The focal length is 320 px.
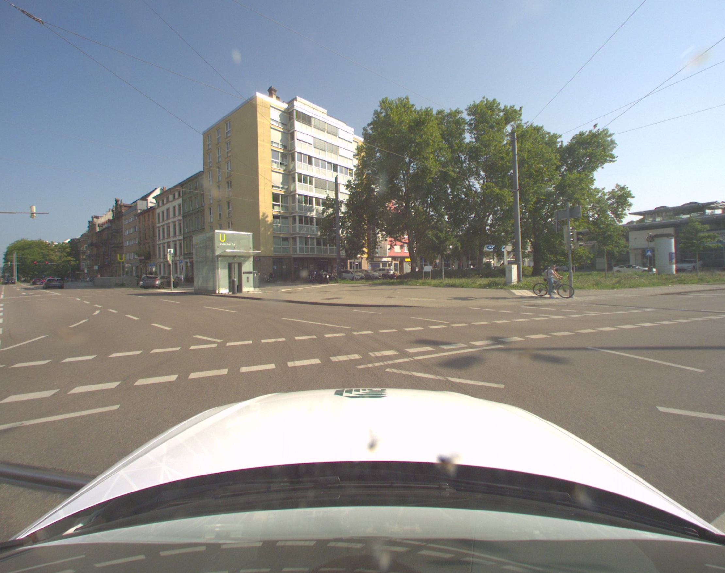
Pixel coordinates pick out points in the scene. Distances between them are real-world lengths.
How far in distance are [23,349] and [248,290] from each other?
44.2 feet

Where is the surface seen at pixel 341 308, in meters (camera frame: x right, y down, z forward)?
(-0.74, 0.72, 10.74)

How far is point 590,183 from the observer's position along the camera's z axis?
3839 cm

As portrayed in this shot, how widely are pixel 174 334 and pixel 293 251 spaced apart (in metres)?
35.4

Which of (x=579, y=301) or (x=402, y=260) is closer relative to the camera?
(x=579, y=301)

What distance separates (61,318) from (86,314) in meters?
0.71

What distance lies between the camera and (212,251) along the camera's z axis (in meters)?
21.1

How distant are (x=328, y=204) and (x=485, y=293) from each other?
25298 mm

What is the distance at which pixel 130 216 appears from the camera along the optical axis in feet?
247

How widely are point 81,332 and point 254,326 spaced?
3.86 m

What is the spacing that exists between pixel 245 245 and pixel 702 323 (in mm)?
22518

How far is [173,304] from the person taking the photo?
42.0ft

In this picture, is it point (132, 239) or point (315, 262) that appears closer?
point (315, 262)

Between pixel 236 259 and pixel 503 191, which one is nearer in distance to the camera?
pixel 236 259

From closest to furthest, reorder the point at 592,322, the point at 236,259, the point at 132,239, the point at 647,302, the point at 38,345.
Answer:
1. the point at 38,345
2. the point at 592,322
3. the point at 647,302
4. the point at 236,259
5. the point at 132,239

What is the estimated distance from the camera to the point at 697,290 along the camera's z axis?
15646mm

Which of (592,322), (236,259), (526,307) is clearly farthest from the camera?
(236,259)

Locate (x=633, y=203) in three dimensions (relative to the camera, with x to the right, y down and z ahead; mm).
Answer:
(29002, -8884, 34204)

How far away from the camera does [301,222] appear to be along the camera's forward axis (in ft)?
133

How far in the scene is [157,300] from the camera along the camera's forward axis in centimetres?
1442

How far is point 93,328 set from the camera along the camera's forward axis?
766 cm

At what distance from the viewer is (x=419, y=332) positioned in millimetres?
6325

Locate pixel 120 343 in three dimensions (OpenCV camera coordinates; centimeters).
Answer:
(-463, 107, 604)
